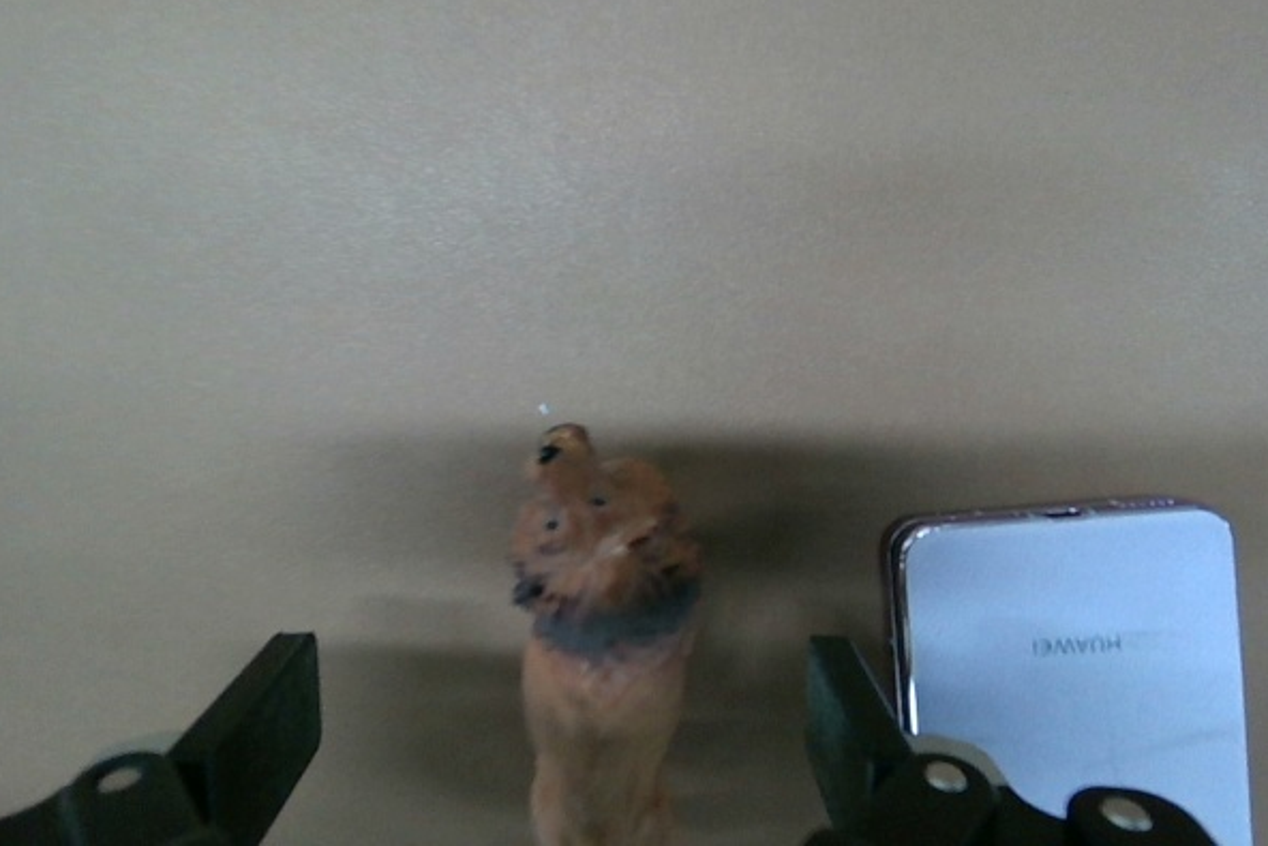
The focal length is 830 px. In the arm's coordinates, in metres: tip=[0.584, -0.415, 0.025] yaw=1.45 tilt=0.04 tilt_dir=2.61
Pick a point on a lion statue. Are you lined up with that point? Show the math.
Lion statue: pixel (605, 677)
Going straight down, the gripper lands at: (565, 655)
Gap right in the image ≈ 0.007 m
Gap up in the image ≈ 0.005 m (as if seen from straight overhead; perspective puts the point's pixel below the landing spot)
Image right, in the arm's axes = (cos(yaw), sin(yaw)) = (cos(1.45), sin(1.45)) = (0.121, 0.993)
Image up, in the arm's axes = (-sin(yaw), cos(yaw)) = (-0.993, 0.121)
Move = gap right × image right + gap up × image up = 0.007 × (0.121, 0.993) + 0.005 × (-0.993, 0.121) = (-0.004, 0.008) m
Goal = tip + move = (0.584, -0.415) + (-0.004, 0.008) = (0.580, -0.407) m
Distance to move = √((-0.004)² + 0.008²) = 0.009 m
Lined up (within 0.02 m)? 0.009 < 0.02, so yes
